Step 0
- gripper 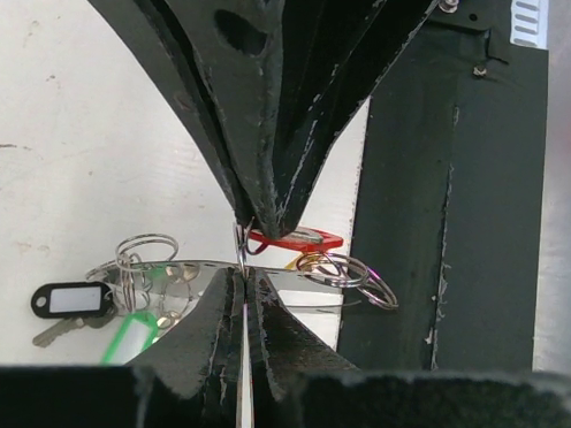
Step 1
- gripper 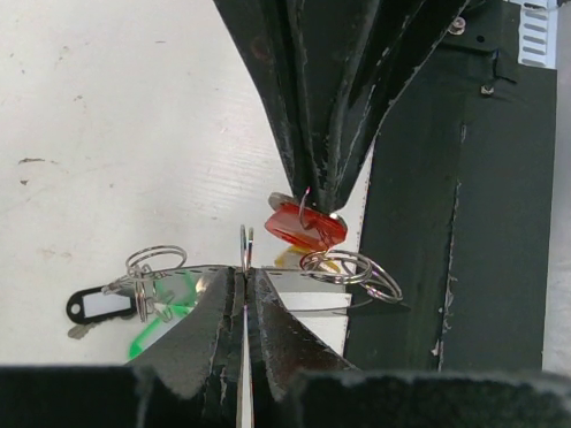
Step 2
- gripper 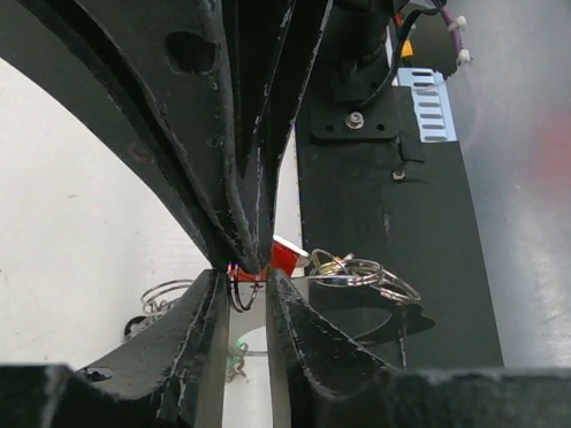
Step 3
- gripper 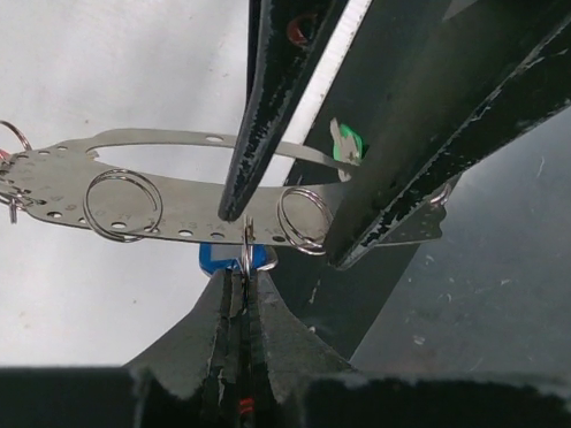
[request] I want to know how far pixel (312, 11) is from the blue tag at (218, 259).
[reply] 7.8 cm
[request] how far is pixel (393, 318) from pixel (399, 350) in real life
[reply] 3.7 cm
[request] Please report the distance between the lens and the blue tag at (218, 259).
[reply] 13.8 cm
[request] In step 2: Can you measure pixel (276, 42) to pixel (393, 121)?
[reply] 30.7 cm
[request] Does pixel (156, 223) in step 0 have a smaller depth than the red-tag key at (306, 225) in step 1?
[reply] no
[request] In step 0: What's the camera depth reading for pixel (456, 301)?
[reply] 33.2 cm
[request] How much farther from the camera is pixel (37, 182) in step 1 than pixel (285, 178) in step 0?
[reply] 20.9 cm
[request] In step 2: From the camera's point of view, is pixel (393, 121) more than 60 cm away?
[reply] no
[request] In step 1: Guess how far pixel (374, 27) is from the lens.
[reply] 10.1 cm
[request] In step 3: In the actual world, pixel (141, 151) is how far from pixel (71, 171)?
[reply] 19.8 cm
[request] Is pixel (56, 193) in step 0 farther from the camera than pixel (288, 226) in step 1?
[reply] yes
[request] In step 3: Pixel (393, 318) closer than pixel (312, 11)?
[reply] no
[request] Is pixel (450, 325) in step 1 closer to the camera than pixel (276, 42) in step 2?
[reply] no
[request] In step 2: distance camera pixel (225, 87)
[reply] 8.5 cm
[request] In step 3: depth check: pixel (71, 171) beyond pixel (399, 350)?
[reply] no
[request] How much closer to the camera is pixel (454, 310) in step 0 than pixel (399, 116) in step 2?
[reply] 7.5 cm
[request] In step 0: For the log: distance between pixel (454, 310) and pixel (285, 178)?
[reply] 24.7 cm
